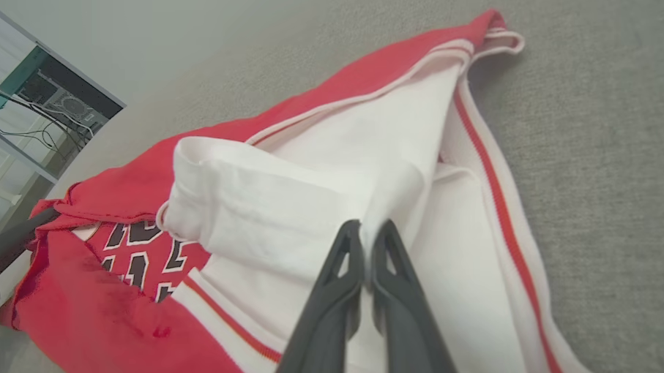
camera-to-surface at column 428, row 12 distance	20.6 cm
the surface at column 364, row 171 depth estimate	12.3 cm
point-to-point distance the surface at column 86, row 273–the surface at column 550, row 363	26.1 cm
